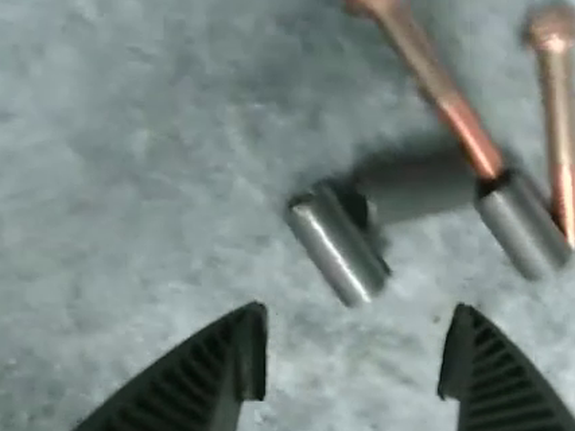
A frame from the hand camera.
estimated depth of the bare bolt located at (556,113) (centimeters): 18.9
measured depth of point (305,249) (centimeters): 18.2
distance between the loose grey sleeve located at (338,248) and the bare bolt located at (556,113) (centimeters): 8.4
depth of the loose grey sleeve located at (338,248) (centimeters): 17.1
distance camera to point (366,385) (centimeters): 19.1
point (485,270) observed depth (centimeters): 19.7
